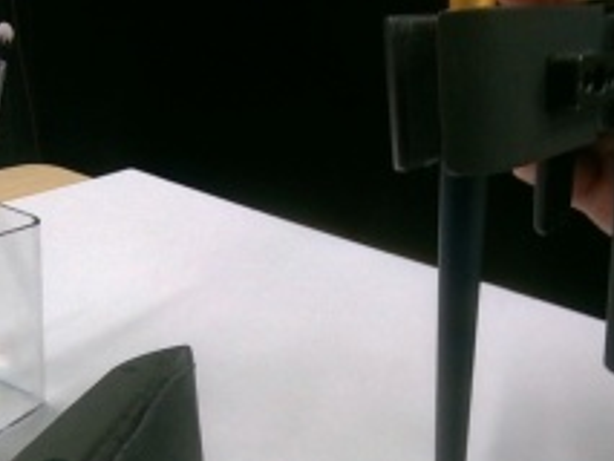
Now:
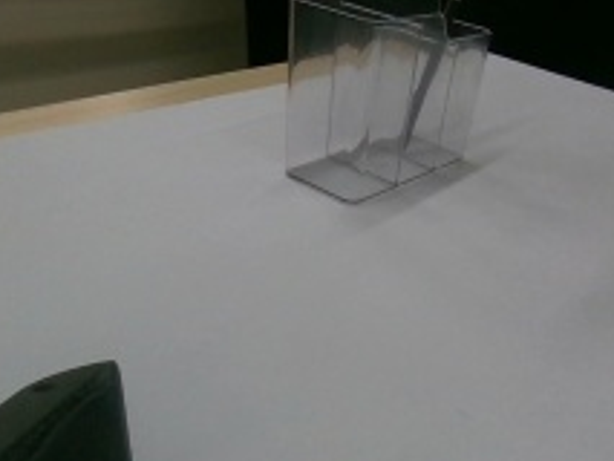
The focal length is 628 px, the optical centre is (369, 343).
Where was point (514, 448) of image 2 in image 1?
out of view
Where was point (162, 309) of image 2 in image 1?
out of view
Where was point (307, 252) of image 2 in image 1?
out of view
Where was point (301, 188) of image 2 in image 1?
out of view
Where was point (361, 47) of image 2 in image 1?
out of view
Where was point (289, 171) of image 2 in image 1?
out of view
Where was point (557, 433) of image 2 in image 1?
out of view
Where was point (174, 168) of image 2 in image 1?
out of view
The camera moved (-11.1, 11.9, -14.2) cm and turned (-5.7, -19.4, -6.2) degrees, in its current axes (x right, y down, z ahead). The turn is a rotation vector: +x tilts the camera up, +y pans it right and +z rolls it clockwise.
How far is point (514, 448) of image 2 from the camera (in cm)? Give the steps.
In image 1: out of view, so can't triangulate
Estimated depth ~ 23.2 cm
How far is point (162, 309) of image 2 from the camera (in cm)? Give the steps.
In image 1: out of view, so can't triangulate
Estimated depth ~ 27.0 cm
